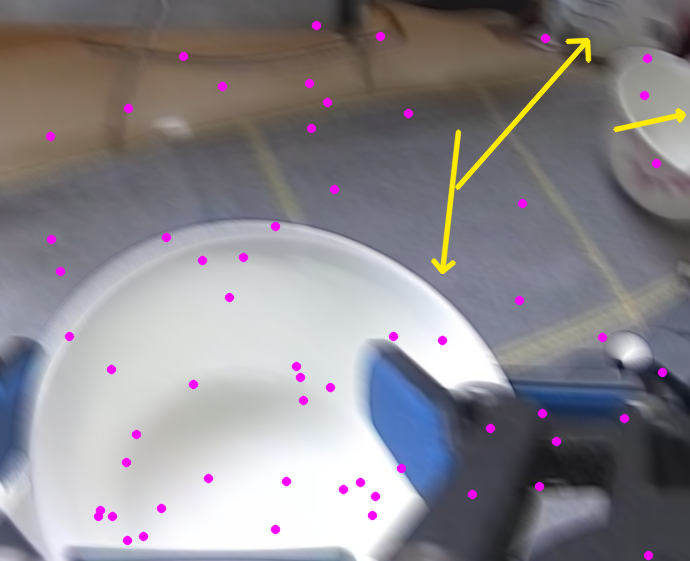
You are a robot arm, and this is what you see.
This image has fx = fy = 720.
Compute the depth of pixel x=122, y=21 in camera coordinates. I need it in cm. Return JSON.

{"estimate_cm": 30.7}

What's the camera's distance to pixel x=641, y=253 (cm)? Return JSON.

{"estimate_cm": 38.1}

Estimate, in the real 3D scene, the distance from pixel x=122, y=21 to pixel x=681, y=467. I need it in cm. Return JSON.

{"estimate_cm": 30.1}

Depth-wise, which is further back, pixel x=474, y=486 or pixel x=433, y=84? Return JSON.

{"estimate": "pixel x=433, y=84"}

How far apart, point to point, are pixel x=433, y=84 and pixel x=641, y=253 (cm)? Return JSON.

{"estimate_cm": 15.9}

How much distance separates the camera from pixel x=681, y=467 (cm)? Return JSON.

{"estimate_cm": 9.0}

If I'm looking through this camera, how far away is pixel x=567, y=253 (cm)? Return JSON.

{"estimate_cm": 36.8}

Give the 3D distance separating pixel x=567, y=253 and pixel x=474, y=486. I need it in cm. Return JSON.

{"estimate_cm": 31.0}

